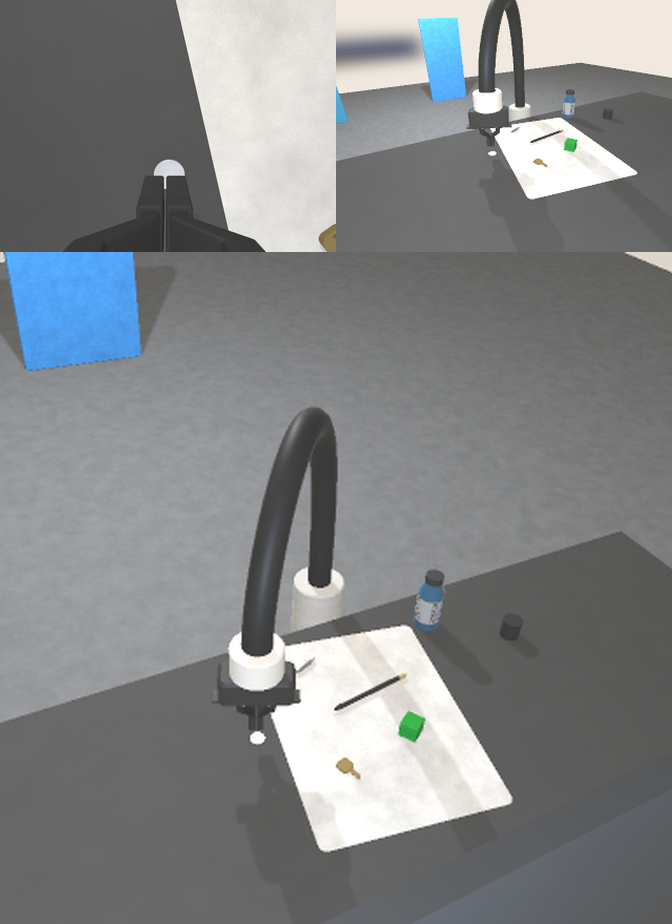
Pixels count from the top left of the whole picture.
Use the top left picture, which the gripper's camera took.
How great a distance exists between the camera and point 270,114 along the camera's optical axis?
111 mm

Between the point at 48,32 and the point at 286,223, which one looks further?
the point at 286,223

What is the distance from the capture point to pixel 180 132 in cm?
11.2

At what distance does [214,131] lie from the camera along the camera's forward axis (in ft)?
0.367

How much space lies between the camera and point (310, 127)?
112mm

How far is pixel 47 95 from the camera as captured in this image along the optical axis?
0.107 metres

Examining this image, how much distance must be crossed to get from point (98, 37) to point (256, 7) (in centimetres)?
9.5

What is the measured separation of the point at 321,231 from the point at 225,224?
0.071 meters

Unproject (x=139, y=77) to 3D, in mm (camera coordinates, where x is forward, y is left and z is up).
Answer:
(106, 18, 30)

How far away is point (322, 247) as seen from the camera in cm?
12.6

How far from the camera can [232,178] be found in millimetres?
117

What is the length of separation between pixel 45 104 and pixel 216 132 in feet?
0.361

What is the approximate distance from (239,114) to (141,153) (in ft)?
0.226

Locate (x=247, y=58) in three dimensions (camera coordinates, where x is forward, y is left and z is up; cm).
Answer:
(10.5, -4.9, 4.2)

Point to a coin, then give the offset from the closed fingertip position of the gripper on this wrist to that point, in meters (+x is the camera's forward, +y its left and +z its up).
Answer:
[168, 169], offset (0.028, -0.002, 0.007)

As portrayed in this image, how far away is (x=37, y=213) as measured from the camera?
12.0cm
